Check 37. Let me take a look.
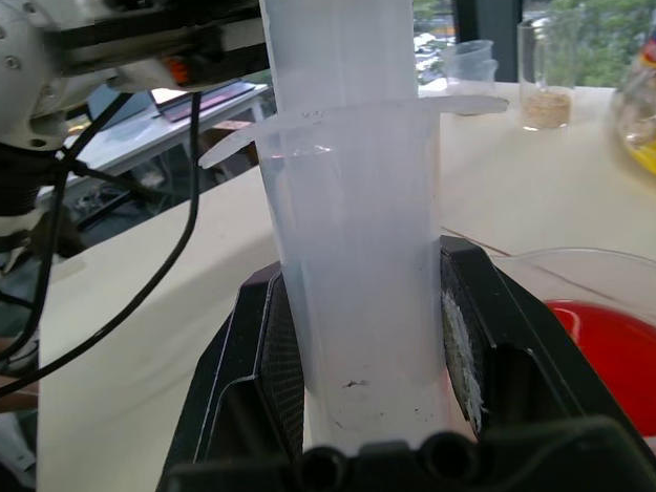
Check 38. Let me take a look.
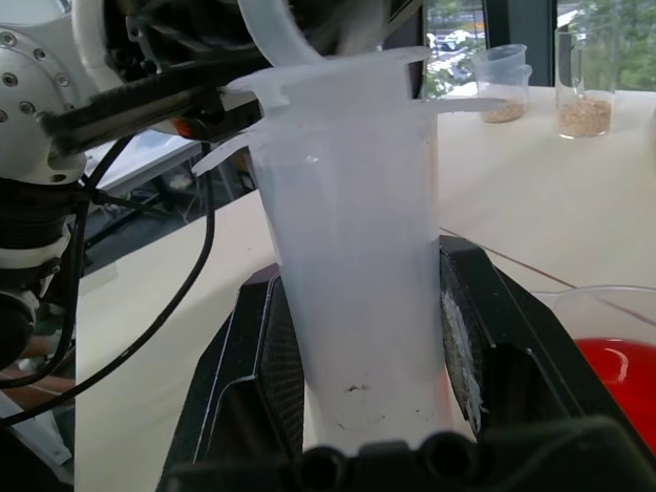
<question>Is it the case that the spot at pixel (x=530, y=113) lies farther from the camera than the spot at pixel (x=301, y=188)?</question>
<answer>yes</answer>
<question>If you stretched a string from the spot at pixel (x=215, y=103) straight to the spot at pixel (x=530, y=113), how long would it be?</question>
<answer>61.4 cm</answer>
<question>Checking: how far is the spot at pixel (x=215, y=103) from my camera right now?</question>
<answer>10.0 cm</answer>
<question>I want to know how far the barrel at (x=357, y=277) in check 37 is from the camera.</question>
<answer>7.9 cm</answer>
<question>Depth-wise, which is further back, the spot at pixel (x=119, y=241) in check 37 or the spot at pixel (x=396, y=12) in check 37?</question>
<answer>the spot at pixel (x=119, y=241) in check 37</answer>
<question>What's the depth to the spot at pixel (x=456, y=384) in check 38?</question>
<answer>8.0 cm</answer>
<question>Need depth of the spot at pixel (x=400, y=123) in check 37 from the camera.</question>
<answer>7.2 cm</answer>
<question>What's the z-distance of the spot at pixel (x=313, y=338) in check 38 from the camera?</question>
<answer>8.3 cm</answer>
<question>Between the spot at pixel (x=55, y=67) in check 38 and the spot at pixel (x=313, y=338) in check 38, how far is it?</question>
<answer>16.5 cm</answer>
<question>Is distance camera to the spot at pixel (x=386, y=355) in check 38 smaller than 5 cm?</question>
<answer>no</answer>
